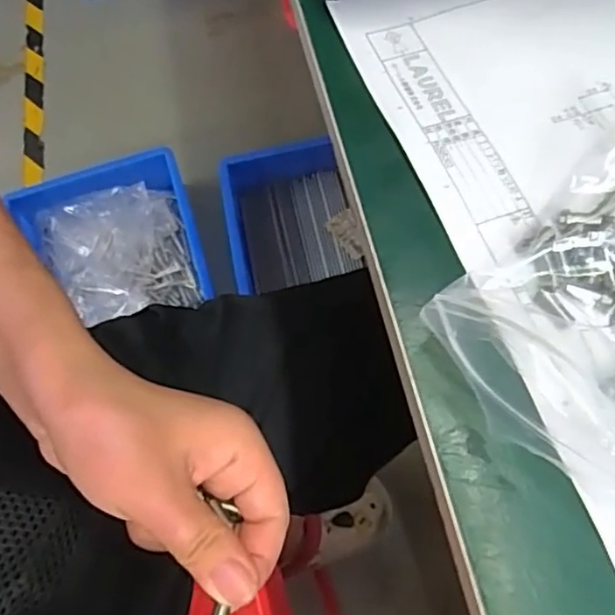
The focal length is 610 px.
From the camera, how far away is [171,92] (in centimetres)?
131.6

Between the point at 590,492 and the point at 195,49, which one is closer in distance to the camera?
the point at 590,492

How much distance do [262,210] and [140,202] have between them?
21.1 cm

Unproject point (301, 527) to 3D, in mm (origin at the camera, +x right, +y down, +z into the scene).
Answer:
(-7, 226, 669)

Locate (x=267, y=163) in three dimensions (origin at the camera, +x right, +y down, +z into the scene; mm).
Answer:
(-71, -253, 1039)

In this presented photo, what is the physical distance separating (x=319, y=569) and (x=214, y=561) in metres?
0.548

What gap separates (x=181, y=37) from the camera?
1.284m

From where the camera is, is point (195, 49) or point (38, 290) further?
point (195, 49)

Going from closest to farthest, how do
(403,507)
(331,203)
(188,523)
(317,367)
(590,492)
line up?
(590,492) < (188,523) < (317,367) < (403,507) < (331,203)

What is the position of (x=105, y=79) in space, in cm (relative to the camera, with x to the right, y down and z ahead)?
(-45.4, -51.3, 131.8)

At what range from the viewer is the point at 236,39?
1261 millimetres

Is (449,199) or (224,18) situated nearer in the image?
(449,199)

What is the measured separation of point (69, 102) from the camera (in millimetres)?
1331

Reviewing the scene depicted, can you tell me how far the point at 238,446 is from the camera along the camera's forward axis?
0.249 m

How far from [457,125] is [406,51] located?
0.173 ft

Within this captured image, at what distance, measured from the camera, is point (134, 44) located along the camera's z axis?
4.265 feet

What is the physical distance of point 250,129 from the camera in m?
1.294

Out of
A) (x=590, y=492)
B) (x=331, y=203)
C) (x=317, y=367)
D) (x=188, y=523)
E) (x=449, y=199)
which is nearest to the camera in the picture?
(x=590, y=492)

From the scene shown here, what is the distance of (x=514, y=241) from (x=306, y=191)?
84.1 cm

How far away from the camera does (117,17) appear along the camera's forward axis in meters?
1.286

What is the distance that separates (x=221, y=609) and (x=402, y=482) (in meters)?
0.658

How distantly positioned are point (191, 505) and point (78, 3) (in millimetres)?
1348

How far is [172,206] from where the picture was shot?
1.081m
